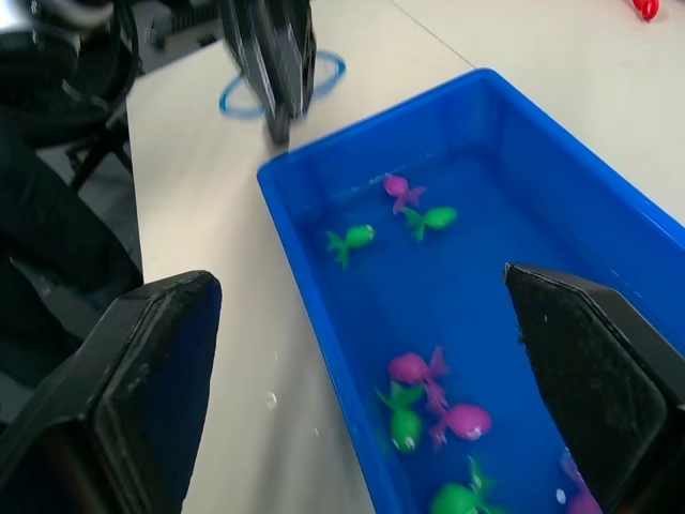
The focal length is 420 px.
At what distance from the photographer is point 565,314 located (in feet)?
0.242

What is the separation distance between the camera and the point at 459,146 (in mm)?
344

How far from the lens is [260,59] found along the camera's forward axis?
5.96 inches

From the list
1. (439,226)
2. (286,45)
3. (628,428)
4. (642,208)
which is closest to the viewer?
(628,428)

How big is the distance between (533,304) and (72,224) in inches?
38.46

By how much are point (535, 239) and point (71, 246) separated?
899mm

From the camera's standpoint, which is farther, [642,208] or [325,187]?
[325,187]

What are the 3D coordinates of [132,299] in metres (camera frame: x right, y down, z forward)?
(-0.036, 0.008, 0.072)

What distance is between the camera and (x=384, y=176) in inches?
13.57

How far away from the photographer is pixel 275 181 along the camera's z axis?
313 millimetres

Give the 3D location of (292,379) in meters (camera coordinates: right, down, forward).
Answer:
(-0.034, 0.087, 0.290)

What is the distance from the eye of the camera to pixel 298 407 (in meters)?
0.279

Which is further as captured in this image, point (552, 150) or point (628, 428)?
point (552, 150)

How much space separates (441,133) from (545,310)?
0.275 meters

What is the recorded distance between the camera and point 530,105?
0.293 m

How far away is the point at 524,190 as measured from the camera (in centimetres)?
32.0

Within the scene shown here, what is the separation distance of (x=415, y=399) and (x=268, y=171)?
18.5 cm

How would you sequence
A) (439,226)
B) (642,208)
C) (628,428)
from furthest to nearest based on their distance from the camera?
(439,226) → (642,208) → (628,428)

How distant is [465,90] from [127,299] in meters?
0.304

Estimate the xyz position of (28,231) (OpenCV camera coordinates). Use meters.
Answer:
(-0.618, -0.043, 0.816)

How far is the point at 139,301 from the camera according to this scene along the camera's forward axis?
7.1 centimetres

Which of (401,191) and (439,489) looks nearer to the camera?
(439,489)

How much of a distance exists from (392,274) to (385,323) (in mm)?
42
